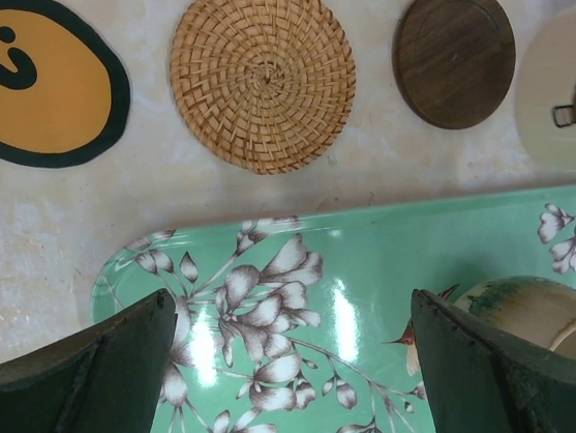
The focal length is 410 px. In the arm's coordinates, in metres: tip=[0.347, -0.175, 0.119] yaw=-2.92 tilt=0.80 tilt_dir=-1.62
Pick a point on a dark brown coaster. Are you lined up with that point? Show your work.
Dark brown coaster: at (454, 46)
Where the gripper would land, going straight down: (251, 264)
Error right in the picture ≈ 0.132 m
Error up in the picture ≈ 0.136 m
Picture right, in the arm's axes = (cos(yaw), sin(yaw)) = (cos(-2.92), sin(-2.92)) = (-0.976, -0.220)
Picture up, in the arm's axes = (-sin(yaw), cos(yaw)) = (0.220, -0.976)
Move = error right × picture right + error up × picture up = 0.132 × (-0.976, -0.220) + 0.136 × (0.220, -0.976) = (-0.099, -0.162) m
Goal = tip + move = (0.347, -0.175) + (-0.099, -0.162) = (0.248, -0.337) m
Length of the move = √((-0.099)² + (-0.162)²) = 0.190 m
Lined up (within 0.02 m)? 0.190 ≥ 0.02, so no
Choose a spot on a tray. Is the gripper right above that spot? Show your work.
Tray: at (291, 398)
Where the gripper would land, going straight down: (251, 264)
Error right in the picture ≈ 0.025 m
Error up in the picture ≈ -0.091 m
Picture right, in the arm's axes = (cos(yaw), sin(yaw)) = (cos(-2.92), sin(-2.92)) = (-0.976, -0.220)
Picture up, in the arm's axes = (-sin(yaw), cos(yaw)) = (0.220, -0.976)
Move = error right × picture right + error up × picture up = 0.025 × (-0.976, -0.220) + (-0.091) × (0.220, -0.976) = (-0.044, 0.083) m
Goal = tip + move = (0.347, -0.175) + (-0.044, 0.083) = (0.303, -0.092) m
Length of the move = √((-0.044)² + 0.083²) = 0.094 m
Lined up (within 0.02 m)? 0.094 ≥ 0.02, so no
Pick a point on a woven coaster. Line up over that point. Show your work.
Woven coaster: at (263, 80)
Where the gripper would land, going straight down: (251, 264)
Error right in the picture ≈ 0.007 m
Error up in the picture ≈ 0.106 m
Picture right, in the arm's axes = (cos(yaw), sin(yaw)) = (cos(-2.92), sin(-2.92)) = (-0.976, -0.220)
Picture up, in the arm's axes = (-sin(yaw), cos(yaw)) = (0.220, -0.976)
Move = error right × picture right + error up × picture up = 0.007 × (-0.976, -0.220) + 0.106 × (0.220, -0.976) = (0.016, -0.105) m
Goal = tip + move = (0.347, -0.175) + (0.016, -0.105) = (0.363, -0.280) m
Length of the move = √(0.016² + (-0.105)²) = 0.106 m
Lined up before the move (within 0.02 m)? 0.106 ≥ 0.02, so no
